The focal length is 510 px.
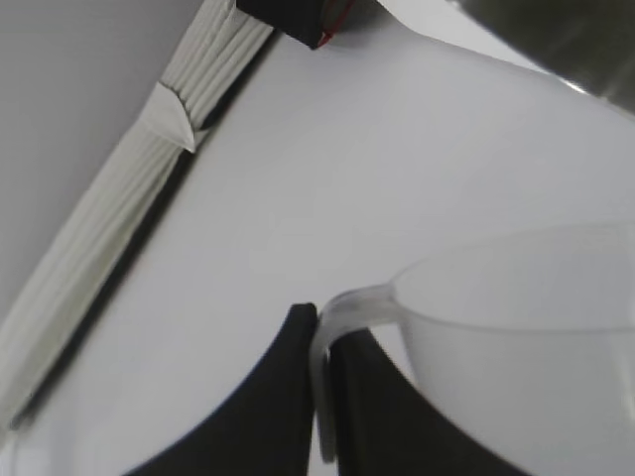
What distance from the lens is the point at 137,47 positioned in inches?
50.26

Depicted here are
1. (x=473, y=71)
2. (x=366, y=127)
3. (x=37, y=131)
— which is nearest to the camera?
(x=473, y=71)

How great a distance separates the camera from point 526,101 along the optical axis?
0.546 metres

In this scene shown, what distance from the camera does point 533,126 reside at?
52.3 centimetres

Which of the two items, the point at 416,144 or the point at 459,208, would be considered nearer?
the point at 459,208

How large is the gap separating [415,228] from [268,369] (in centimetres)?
49.6

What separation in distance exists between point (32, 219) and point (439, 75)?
111.2cm

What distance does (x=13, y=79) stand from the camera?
1.163 metres

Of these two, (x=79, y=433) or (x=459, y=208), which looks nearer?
(x=459, y=208)

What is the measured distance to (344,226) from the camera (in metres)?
0.662

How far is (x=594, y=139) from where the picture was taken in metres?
0.465

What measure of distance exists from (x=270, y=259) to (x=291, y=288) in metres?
0.087

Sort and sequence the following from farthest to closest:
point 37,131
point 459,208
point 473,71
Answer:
point 37,131 → point 473,71 → point 459,208

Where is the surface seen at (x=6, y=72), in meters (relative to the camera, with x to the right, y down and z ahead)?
(-0.704, -0.337, 1.147)

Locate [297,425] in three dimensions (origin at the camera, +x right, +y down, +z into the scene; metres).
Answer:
(-0.004, 0.029, 0.073)

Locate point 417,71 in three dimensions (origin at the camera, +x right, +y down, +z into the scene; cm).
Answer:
(13.2, -21.6, 72.6)

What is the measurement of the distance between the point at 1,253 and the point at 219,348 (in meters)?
0.879

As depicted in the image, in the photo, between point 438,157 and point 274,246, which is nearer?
point 438,157

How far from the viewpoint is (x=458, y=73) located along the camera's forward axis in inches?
25.81

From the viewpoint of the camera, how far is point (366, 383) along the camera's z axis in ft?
0.281

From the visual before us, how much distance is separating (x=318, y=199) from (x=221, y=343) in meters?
0.247

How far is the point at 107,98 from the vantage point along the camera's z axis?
1311 millimetres
